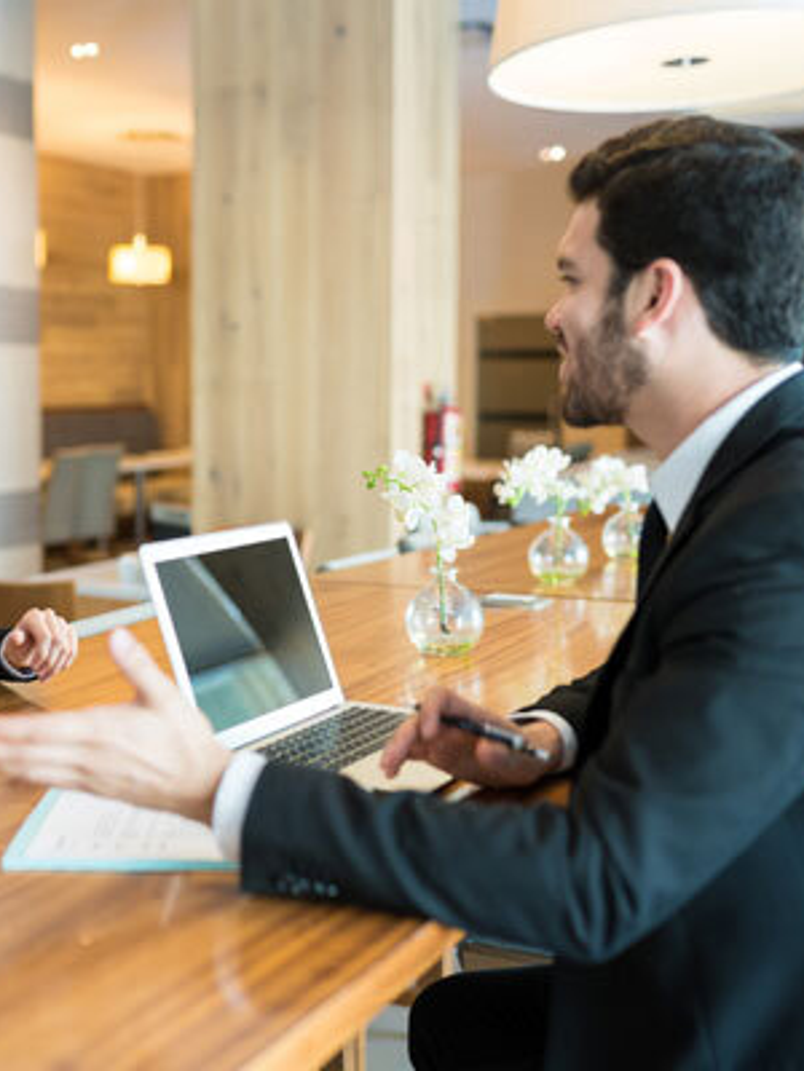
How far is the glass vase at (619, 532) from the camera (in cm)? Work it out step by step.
Edge pixels: (625, 502), (616, 561)
Physical size ~ 16.1 cm
Size in the image = sqrt((625 - 616)**2 + (561 - 502)**2) = 60 px
Focal length ~ 1360 px
Distance from the camera = focal length * physical size / size in the image = 1360 * 16.1 / 60 = 364.9 cm
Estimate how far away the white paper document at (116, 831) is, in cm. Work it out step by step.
Edge pixels: (0, 863), (233, 864)
Physical size ~ 21.9 cm
Size in the image = sqrt((233 - 0)**2 + (864 - 863)**2) = 233 px
Distance from the camera = focal length * physical size / size in the image = 1360 * 21.9 / 233 = 127.8 cm
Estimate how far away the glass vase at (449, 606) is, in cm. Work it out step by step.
Edge pixels: (444, 567), (444, 657)
Physical size ~ 15.0 cm
Size in the image = 657 - 567 = 90 px
Distance from the camera = focal length * physical size / size in the image = 1360 * 15.0 / 90 = 226.7 cm
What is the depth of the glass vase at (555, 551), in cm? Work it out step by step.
Edge pixels: (558, 515), (558, 587)
Physical size ~ 16.7 cm
Size in the image = 587 - 515 = 72 px
Distance from the camera = focal length * physical size / size in the image = 1360 * 16.7 / 72 = 315.4 cm
